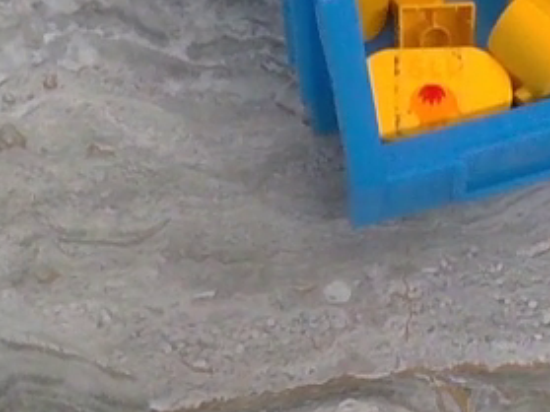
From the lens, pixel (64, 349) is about 12.1 in away.
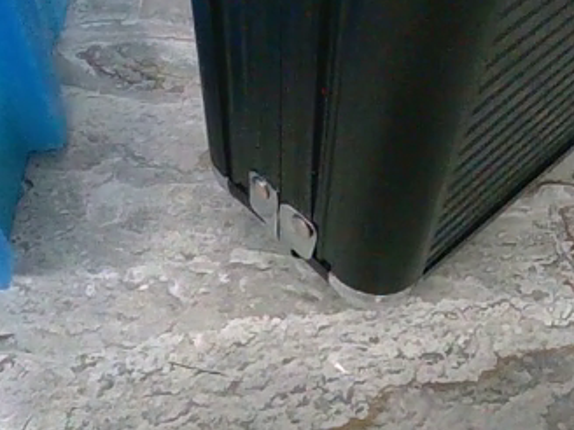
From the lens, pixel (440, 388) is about 6.3 in away.
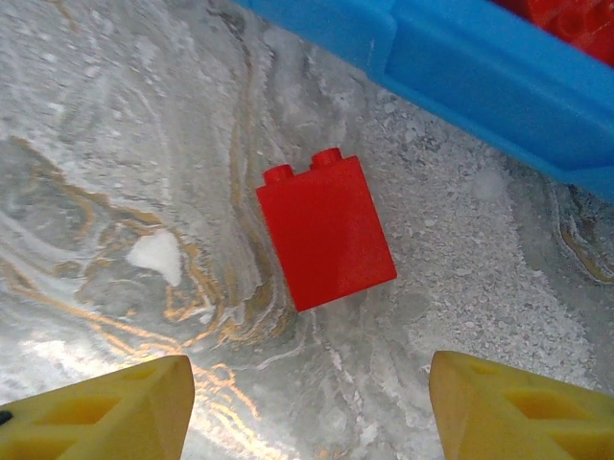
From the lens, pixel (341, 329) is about 5.6 in away.
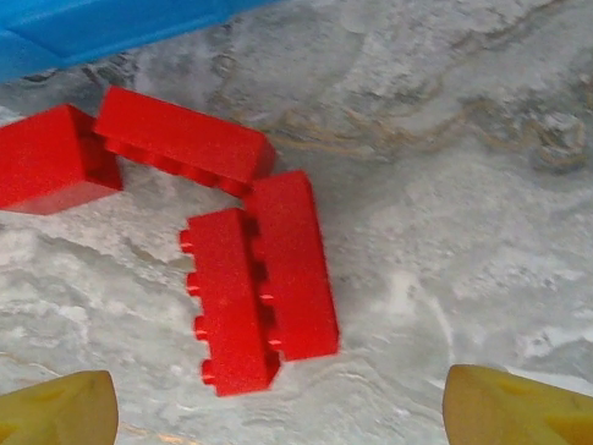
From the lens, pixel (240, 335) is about 6.5 in away.
